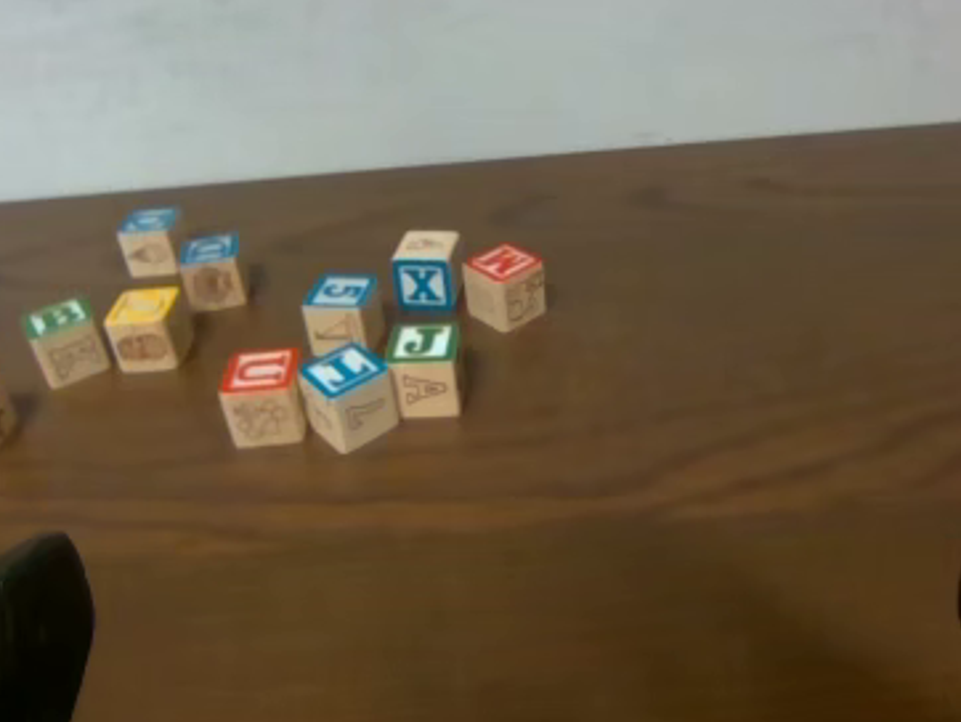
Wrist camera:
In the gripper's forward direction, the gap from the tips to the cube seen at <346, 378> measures 239 millimetres.
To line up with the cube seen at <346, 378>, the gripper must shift left.
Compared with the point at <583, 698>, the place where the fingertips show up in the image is higher.
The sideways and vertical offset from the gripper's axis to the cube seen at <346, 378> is 68 millimetres left and 111 millimetres down.
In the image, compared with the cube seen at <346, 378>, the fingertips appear lower.
